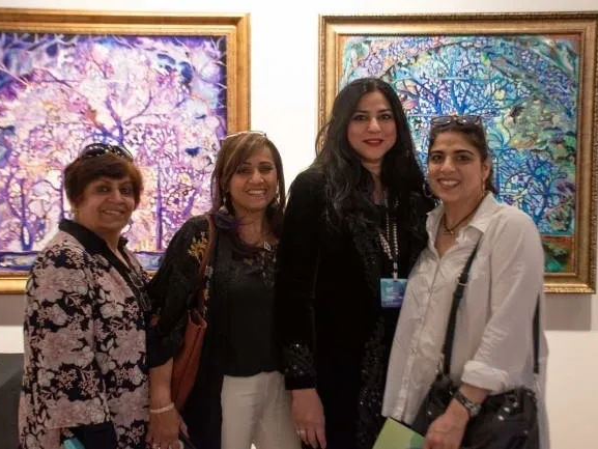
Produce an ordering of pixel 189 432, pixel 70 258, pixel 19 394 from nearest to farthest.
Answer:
1. pixel 70 258
2. pixel 189 432
3. pixel 19 394

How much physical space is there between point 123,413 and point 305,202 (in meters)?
0.79

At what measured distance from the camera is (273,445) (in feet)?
5.82

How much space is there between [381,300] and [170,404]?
2.27ft

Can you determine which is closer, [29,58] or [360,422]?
[360,422]

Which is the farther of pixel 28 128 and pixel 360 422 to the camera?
pixel 28 128

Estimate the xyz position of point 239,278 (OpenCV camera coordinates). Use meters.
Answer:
(-0.18, 0.17, 1.70)

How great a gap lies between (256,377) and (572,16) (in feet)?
6.83

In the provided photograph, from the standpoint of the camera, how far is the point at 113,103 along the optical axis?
99.6 inches

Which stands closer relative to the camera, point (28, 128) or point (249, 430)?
point (249, 430)

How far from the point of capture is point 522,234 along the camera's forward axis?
1339 millimetres

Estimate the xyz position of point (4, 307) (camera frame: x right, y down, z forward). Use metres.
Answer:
(-1.41, 0.40, 2.64)

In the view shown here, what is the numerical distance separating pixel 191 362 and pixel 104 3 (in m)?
1.77

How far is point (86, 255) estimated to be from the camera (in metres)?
1.49

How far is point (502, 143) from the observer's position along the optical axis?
250cm

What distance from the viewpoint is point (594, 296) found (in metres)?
2.57

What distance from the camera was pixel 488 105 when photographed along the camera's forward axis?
8.16ft

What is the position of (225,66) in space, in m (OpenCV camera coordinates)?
(-0.34, -0.72, 2.51)

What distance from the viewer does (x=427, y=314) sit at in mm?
1440

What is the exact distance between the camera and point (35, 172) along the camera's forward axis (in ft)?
8.39

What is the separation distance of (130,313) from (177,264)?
20 cm

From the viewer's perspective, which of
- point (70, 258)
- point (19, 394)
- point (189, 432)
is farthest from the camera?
point (19, 394)

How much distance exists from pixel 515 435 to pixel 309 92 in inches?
68.4
